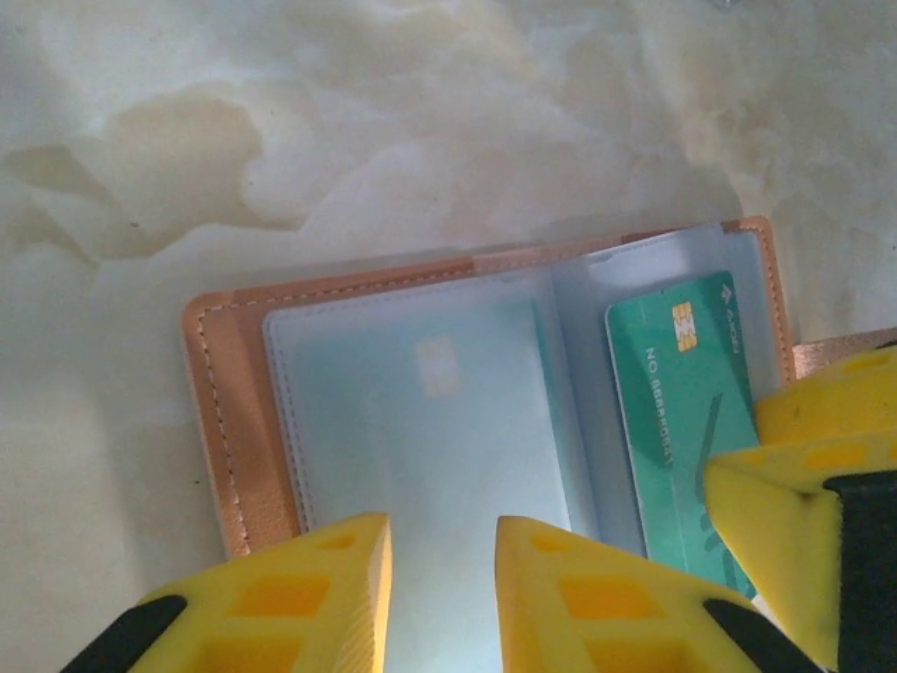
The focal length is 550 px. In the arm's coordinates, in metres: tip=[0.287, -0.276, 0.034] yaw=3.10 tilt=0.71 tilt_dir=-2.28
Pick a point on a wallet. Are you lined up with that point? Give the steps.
Wallet: at (435, 393)
Spot straight below the gripper: (415, 527)
Gap right in the picture ~ 0.004 m
Gap up in the picture ~ 0.025 m
Picture right, in the arm's axes = (cos(yaw), sin(yaw)) = (cos(3.10), sin(3.10)) = (-0.999, 0.042)
Picture up, in the arm's axes = (-sin(yaw), cos(yaw)) = (-0.042, -0.999)
Move = gap right * picture right + gap up * picture up = 0.004 * (-0.999, 0.042) + 0.025 * (-0.042, -0.999) = (-0.005, -0.025) m
New position = tip + move = (0.287, -0.276) + (-0.005, -0.025) = (0.282, -0.301) m
Distance to move = sqrt((-0.005)**2 + (-0.025)**2) = 0.025 m
Lined up (within 0.02 m)? 0.025 >= 0.02, so no
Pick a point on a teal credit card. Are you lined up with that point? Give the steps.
Teal credit card: at (677, 347)
Spot straight below the gripper: (415, 527)
Gap right in the picture ~ 0.066 m
Gap up in the picture ~ 0.036 m
Picture right, in the arm's axes = (cos(yaw), sin(yaw)) = (cos(3.10), sin(3.10)) = (-0.999, 0.042)
Picture up, in the arm's axes = (-sin(yaw), cos(yaw)) = (-0.042, -0.999)
Move = gap right * picture right + gap up * picture up = 0.066 * (-0.999, 0.042) + 0.036 * (-0.042, -0.999) = (-0.067, -0.033) m
New position = tip + move = (0.287, -0.276) + (-0.067, -0.033) = (0.220, -0.309) m
Distance to move = sqrt((-0.067)**2 + (-0.033)**2) = 0.075 m
Lined up (within 0.02 m)? 0.075 >= 0.02, so no
